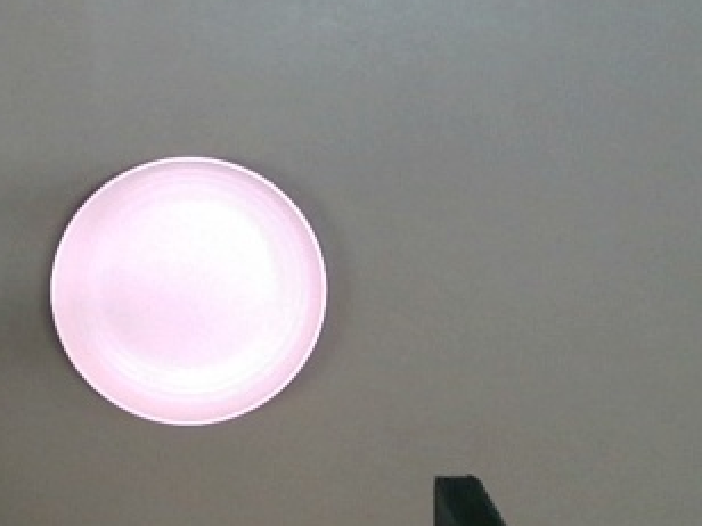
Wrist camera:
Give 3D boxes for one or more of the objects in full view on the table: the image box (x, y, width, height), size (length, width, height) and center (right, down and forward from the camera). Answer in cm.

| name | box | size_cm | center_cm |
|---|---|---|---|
| pink plate | [50, 157, 276, 269] | [19.3, 18.9, 1.7] | [-11.8, 2.0, 64.1] |

